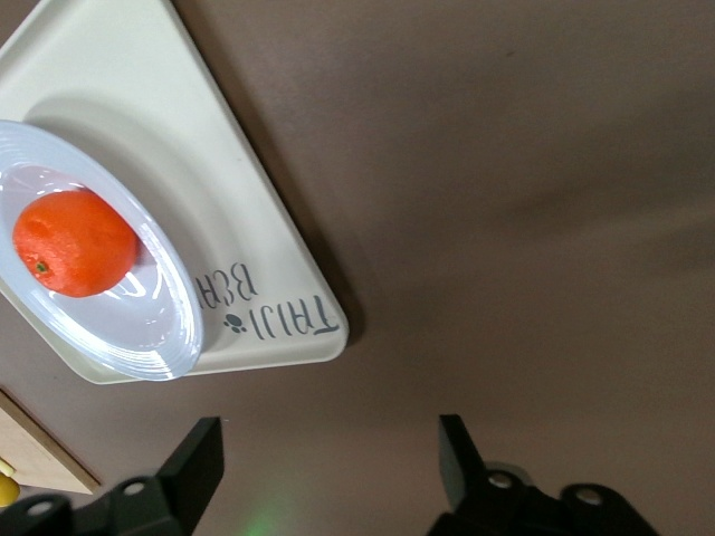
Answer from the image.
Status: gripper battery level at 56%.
I need to know if the plate seen at 168,331 is closer than 0.6 m to the camera. (Y/N)
Y
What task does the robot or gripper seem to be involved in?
It seems to be a pick-and-place task involving a fruit and some dishware.
Which is closer: the tray seen at 279,323, the surface at 668,47?
surface at 668,47
What's the depth of the surface at 41,342 in this frame (m)?
0.511
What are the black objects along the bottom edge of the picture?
Gripper fingers
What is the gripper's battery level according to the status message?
The gripper's battery level is 56%.
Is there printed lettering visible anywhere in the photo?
Yes, there is printed lettering in the photo.
